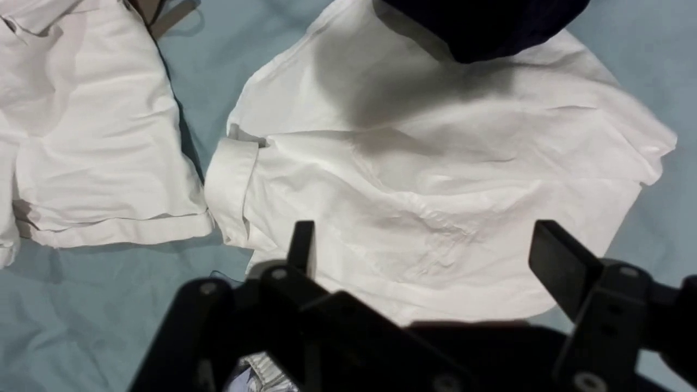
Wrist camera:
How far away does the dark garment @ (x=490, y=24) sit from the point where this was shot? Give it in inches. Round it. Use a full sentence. The distance from the camera to the dark garment @ (x=490, y=24) is 13in.
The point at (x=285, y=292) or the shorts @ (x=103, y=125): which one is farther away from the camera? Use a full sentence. Comparing the shorts @ (x=103, y=125) and the point at (x=285, y=292), the more distant object is the shorts @ (x=103, y=125).
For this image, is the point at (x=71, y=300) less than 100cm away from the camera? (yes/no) yes
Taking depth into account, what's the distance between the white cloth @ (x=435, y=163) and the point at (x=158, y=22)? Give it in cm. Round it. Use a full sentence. As the crow flies, the white cloth @ (x=435, y=163) to the point at (x=158, y=22) is 30cm.
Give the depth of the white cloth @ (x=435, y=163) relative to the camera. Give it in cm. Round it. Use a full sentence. The camera is separated from the white cloth @ (x=435, y=163) by 35cm.
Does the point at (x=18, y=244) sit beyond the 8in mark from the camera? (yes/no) yes
